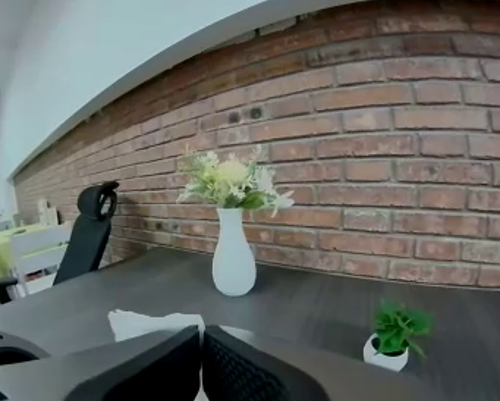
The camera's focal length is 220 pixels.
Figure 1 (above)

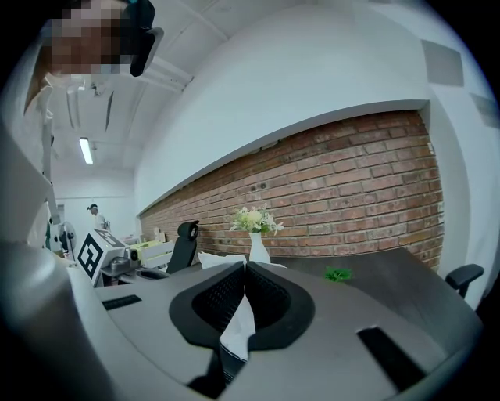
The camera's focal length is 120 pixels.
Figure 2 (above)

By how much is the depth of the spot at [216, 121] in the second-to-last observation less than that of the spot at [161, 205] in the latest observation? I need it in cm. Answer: 100.3
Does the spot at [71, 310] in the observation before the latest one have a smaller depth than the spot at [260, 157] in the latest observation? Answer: Yep
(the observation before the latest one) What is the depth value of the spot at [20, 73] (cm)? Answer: 132.5
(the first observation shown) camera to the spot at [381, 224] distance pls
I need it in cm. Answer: 51.6
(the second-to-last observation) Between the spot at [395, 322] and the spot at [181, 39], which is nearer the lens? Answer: spot at [395, 322]
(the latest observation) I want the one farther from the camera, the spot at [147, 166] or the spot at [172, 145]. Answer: spot at [147, 166]
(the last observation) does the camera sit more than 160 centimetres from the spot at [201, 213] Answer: Nope
